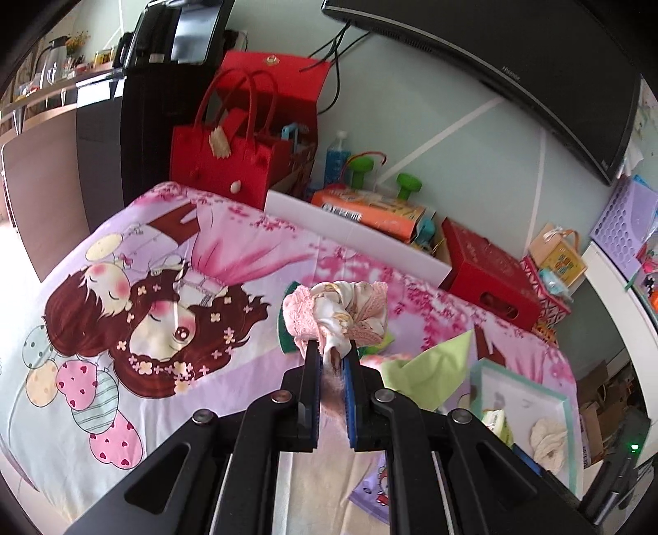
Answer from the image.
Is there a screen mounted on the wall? Yes, a black one.
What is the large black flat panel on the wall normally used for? It is normally used for watching video or displaying pictures.
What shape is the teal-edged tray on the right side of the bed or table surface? The tray is rectangular.
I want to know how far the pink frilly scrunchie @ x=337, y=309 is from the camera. About 5.0 in.
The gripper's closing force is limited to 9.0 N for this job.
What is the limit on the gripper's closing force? 9.0 N
